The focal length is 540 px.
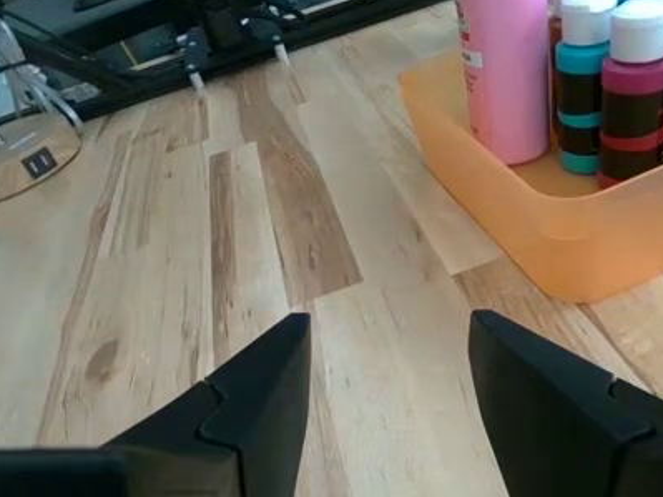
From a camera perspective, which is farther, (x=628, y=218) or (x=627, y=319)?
(x=627, y=319)

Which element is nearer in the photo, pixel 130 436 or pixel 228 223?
pixel 130 436

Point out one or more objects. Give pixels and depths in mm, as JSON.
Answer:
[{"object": "translucent orange tray", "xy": [604, 223], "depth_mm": 210}]

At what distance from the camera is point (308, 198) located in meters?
0.381

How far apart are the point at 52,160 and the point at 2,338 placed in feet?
0.841

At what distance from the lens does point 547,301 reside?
0.252 metres

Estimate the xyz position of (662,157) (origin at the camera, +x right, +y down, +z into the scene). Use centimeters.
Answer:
(17.1, -4.7, 27.0)

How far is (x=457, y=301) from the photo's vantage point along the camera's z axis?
26.8cm

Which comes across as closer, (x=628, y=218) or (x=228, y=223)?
(x=628, y=218)

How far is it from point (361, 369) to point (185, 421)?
195 mm

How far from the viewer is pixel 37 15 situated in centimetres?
99.7

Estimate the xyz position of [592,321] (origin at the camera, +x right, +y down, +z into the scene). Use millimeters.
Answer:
(117, 33, 237)

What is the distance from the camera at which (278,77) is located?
23.66 inches

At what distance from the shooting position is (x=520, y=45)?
29.7 centimetres

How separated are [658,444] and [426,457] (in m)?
0.165

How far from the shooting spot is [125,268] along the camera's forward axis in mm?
376

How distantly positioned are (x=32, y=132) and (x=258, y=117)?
252mm

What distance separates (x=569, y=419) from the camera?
0.067 meters
